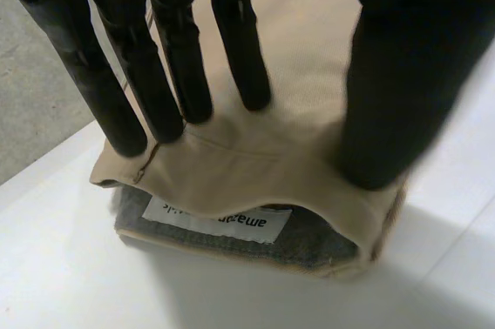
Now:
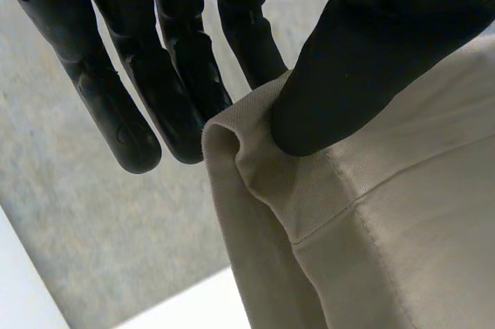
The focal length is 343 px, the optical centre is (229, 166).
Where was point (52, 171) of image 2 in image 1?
out of view
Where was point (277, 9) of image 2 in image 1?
out of view
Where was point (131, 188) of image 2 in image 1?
out of view
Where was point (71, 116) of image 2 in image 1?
out of view
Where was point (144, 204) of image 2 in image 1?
out of view
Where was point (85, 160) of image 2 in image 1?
out of view
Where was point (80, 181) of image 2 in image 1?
out of view
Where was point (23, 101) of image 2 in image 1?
out of view
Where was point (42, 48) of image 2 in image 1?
out of view
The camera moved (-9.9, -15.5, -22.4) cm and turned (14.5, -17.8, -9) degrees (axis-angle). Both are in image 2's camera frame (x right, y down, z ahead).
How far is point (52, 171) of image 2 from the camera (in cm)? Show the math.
In image 1: out of view, so can't triangulate
Depth by eye ≈ 74.0 cm
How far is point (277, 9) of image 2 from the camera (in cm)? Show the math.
In image 1: out of view, so can't triangulate
Depth by eye ≈ 81.2 cm
